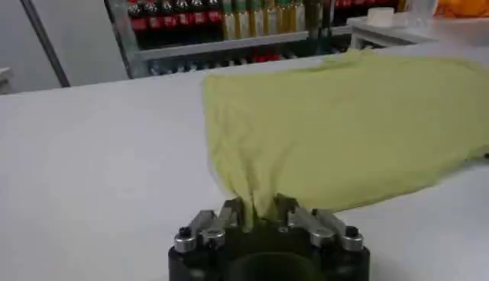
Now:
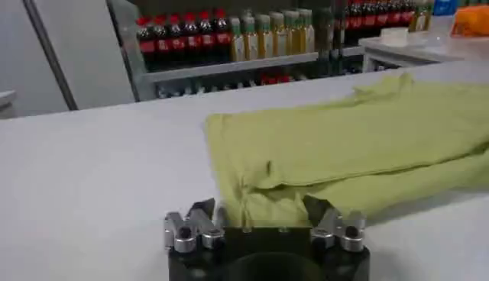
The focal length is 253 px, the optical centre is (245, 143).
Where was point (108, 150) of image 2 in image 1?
[109, 122]
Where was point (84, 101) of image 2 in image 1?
[77, 79]
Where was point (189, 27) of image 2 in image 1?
[180, 5]
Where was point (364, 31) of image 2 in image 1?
[353, 10]
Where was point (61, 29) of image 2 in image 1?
[49, 3]
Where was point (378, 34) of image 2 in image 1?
[366, 14]
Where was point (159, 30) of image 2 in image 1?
[150, 7]
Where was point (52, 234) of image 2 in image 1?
[69, 185]
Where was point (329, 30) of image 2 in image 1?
[319, 8]
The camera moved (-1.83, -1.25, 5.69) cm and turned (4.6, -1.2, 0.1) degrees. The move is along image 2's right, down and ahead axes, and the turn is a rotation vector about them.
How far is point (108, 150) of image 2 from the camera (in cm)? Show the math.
Match in image 1: (109, 122)
Lens distortion: small
Without the rotation = (109, 122) rotated by (-4.6, 1.2, -0.1) degrees = (116, 143)
Disparity in x = 116 - 108 = 8 px, too small to triangulate
Depth: about 37.6 cm
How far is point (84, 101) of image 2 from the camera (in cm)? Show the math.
Match in image 1: (77, 79)
Lens distortion: small
Without the rotation = (77, 79) rotated by (-4.6, 1.2, -0.1) degrees = (87, 101)
Disparity in x = 87 - 84 = 3 px, too small to triangulate
Depth: about 179.3 cm
